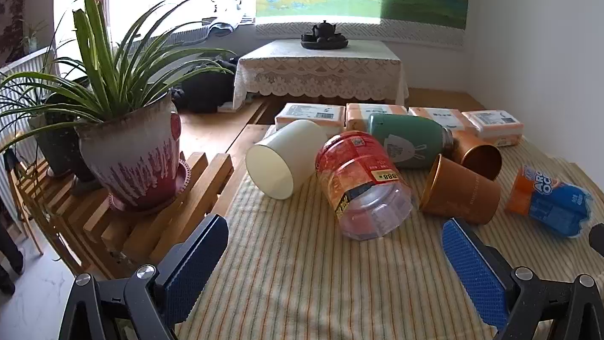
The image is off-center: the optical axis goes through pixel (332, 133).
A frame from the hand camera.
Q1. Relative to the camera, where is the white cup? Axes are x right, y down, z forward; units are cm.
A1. (-6.1, 2.4, 28.3)

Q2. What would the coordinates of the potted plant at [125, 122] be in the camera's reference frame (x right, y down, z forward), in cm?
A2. (-23.5, -1.8, 22.1)

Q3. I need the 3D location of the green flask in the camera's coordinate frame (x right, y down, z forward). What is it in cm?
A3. (10.4, 0.4, 34.3)

